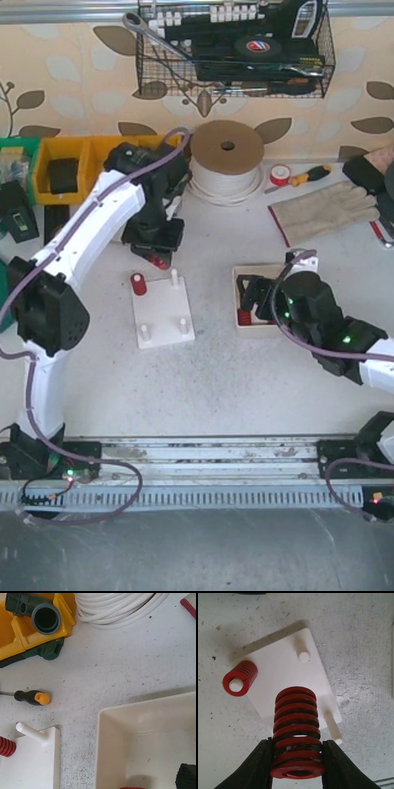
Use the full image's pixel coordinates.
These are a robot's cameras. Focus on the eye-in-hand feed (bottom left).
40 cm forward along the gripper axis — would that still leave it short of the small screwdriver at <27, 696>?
no

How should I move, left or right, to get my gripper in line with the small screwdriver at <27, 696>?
left

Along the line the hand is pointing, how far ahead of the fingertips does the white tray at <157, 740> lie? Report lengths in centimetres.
13.3 cm

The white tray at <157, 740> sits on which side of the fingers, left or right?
right

